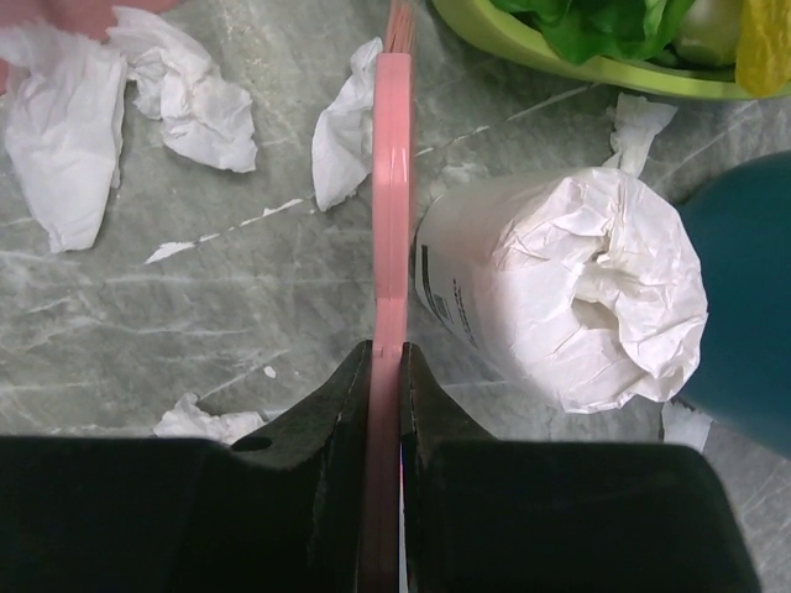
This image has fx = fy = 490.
Prompt: Could you estimate how far the white paper scrap located at (x=204, y=114) is from the camera? No need to be exact.
Response: Approximately 233 millimetres

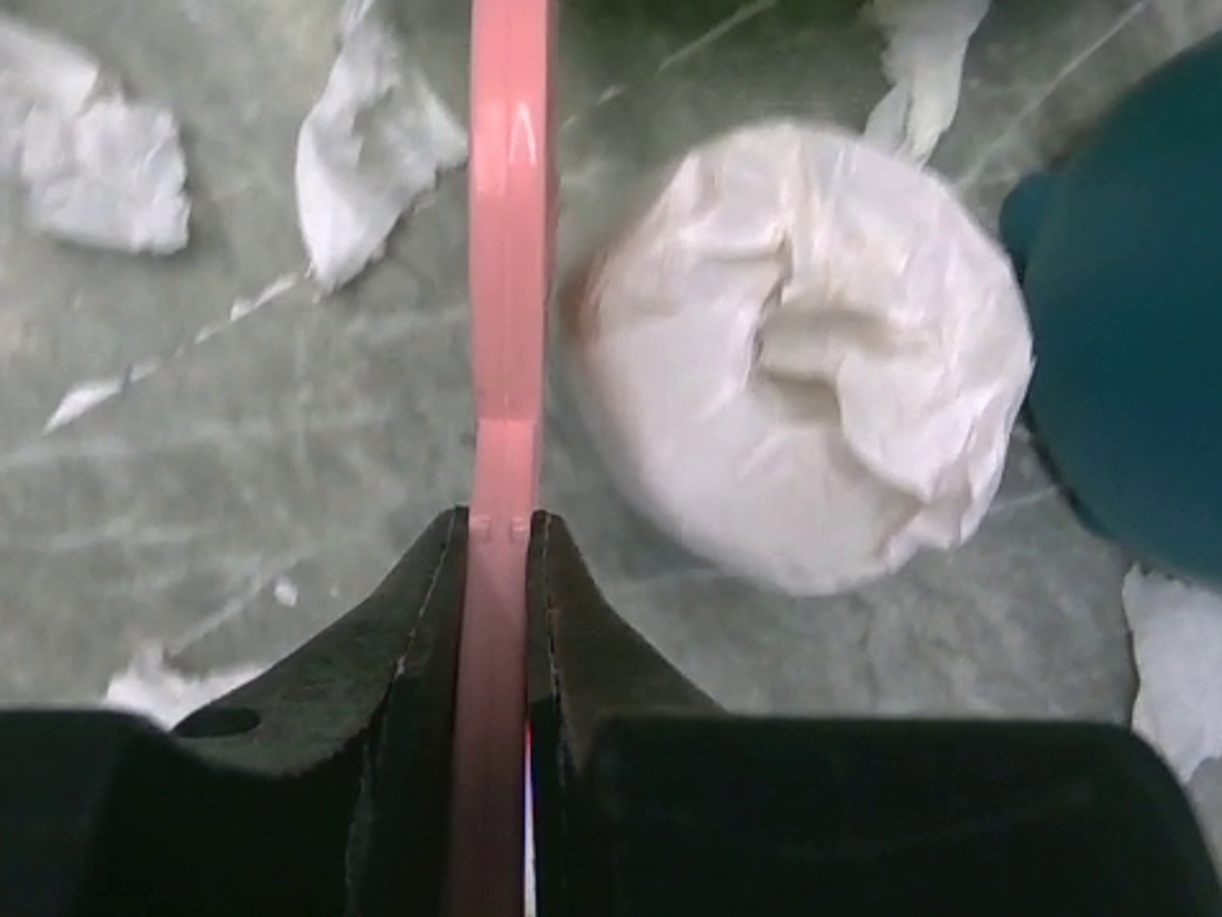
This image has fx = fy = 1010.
Prompt: Could you estimate how far the pink brush located at (x=513, y=180) is from the camera? No need to be exact.
Response: Approximately 126 millimetres

